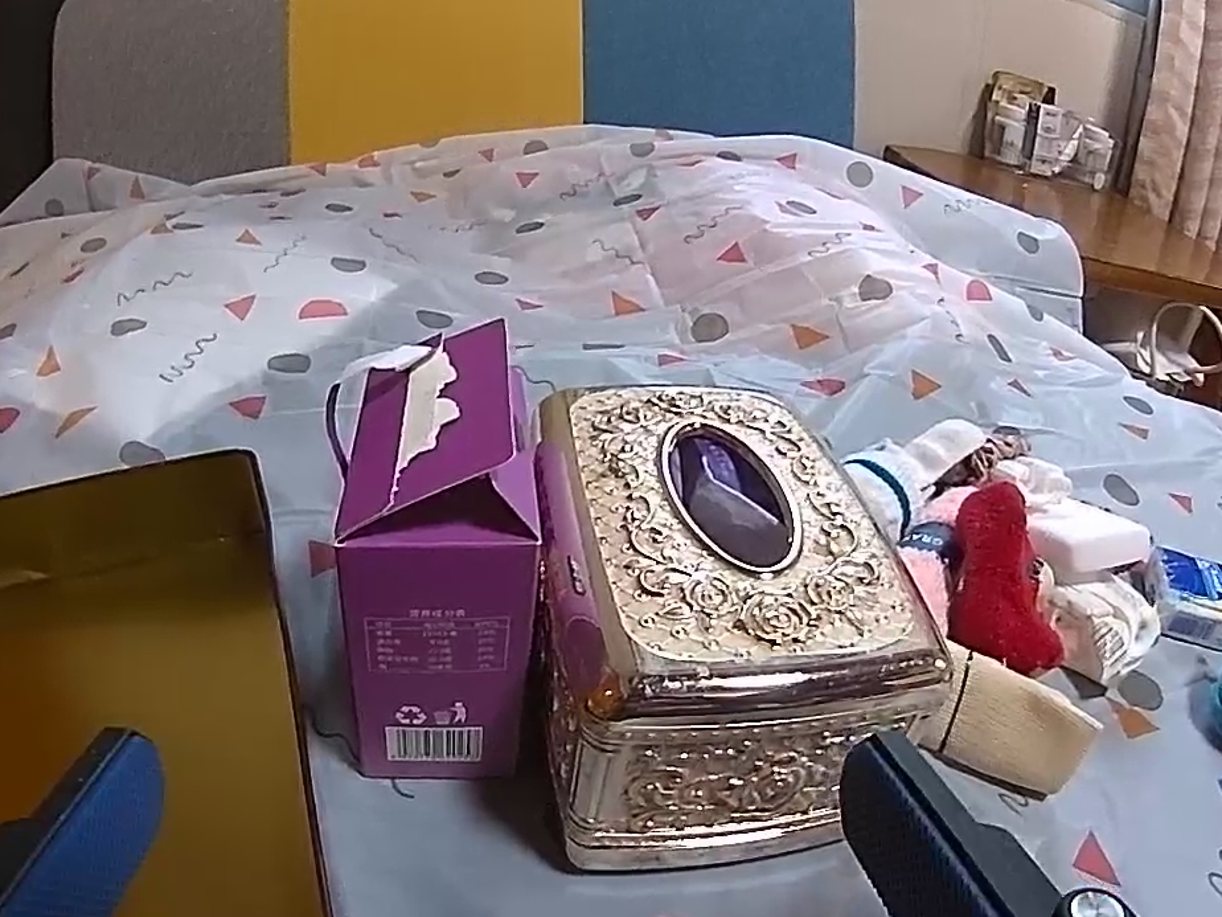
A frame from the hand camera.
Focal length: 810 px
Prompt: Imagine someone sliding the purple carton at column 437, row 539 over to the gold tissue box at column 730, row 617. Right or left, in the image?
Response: Right

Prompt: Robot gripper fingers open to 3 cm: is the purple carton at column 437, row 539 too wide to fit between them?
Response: Yes

